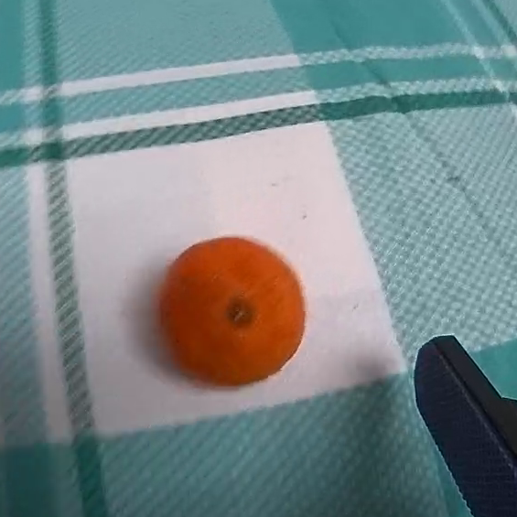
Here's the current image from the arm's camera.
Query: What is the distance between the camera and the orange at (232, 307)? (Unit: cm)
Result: 11.2 cm.
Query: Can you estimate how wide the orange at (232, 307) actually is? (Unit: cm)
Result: 3.1 cm.
